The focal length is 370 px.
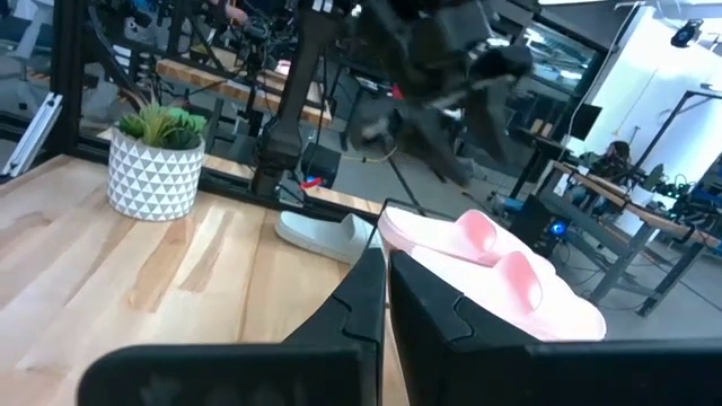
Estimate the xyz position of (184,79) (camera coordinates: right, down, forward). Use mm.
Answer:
(-764, -526, 1597)

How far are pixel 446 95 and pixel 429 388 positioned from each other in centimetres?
29.0

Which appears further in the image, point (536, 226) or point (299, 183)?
point (536, 226)

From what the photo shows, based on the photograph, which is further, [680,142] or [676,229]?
[680,142]

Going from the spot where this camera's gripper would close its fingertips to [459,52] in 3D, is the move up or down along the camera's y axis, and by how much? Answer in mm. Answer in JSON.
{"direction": "up", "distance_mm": 139}

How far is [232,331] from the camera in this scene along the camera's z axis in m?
0.449

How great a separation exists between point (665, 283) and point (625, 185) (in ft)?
2.864

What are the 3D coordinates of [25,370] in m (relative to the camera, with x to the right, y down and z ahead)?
(-0.300, 0.153, 0.328)

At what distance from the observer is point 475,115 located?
0.344 meters

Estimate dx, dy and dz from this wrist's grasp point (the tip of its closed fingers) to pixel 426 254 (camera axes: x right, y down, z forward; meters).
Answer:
(0.063, 0.040, 0.292)

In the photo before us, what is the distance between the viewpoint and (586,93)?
14.396 feet

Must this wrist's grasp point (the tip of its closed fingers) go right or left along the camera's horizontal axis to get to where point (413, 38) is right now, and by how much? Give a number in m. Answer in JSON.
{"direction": "right", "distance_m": 0.036}

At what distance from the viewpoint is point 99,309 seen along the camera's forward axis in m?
0.409

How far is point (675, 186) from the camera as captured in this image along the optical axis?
297.5 centimetres

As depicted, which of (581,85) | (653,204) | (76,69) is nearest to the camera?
(76,69)

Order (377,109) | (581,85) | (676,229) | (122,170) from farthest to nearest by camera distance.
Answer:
1. (581,85)
2. (676,229)
3. (122,170)
4. (377,109)

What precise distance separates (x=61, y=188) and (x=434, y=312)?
70.2cm

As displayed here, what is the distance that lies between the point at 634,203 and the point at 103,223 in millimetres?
3453

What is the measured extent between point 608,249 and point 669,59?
7.798 feet

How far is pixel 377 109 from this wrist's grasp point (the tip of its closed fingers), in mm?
206

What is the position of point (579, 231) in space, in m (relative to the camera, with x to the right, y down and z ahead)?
(2.070, 0.298, 3.450)

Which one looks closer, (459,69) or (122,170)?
(459,69)

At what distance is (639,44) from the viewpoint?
13.620 feet

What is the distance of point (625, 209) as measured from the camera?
284.9 cm

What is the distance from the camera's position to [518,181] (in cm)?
425.7

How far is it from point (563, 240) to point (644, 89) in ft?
6.723

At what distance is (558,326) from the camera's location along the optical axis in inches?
14.09
